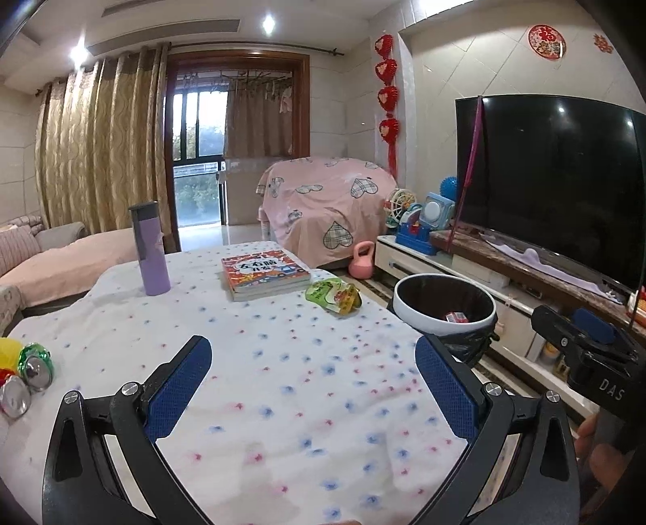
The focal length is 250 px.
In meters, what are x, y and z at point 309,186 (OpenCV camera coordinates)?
(-0.010, -0.604, 1.847)

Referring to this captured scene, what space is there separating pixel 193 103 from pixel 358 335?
404.5 cm

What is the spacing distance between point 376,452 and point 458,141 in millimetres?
1384

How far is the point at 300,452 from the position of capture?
7.09 inches

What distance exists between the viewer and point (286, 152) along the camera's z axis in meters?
3.48

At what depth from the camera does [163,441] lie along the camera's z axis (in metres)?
0.17

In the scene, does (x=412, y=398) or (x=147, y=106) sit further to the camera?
(x=147, y=106)

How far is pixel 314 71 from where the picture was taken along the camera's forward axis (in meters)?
2.05

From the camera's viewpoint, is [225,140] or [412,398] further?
[225,140]

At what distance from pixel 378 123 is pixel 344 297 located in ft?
6.06

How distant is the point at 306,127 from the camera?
2.23 metres

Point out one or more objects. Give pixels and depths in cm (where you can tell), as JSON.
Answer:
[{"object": "pink-covered chair", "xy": [327, 206], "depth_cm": 167.4}, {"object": "TV", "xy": [553, 178]}, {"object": "spotted tablecloth", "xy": [283, 364], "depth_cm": 30.1}, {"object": "white-rimmed trash bin", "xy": [443, 307], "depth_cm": 48.6}, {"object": "colourful book", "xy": [265, 271], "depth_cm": 51.9}, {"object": "purple bottle", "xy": [148, 248], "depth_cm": 41.5}]

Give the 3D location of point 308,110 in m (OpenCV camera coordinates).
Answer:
(-0.025, -1.567, 2.176)

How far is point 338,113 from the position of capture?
7.518 ft

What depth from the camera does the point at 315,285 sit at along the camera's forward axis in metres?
0.49

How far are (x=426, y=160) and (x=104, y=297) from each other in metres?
1.87

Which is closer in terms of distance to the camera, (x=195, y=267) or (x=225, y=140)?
(x=195, y=267)

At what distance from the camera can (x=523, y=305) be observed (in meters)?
0.69
